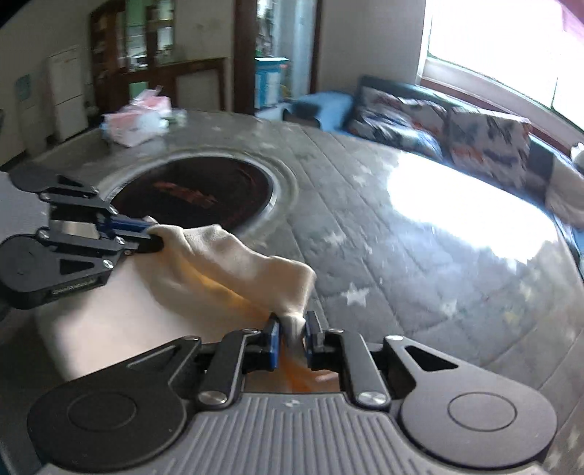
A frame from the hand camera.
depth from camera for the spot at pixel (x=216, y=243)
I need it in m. About 0.185 metres.
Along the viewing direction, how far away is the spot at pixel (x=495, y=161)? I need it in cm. That's 131.1 centimetres.
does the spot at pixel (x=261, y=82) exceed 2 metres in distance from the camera Yep
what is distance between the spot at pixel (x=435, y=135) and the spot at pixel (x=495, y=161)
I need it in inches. Around 17.7 inches, point to point.
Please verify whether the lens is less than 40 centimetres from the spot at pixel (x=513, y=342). Yep
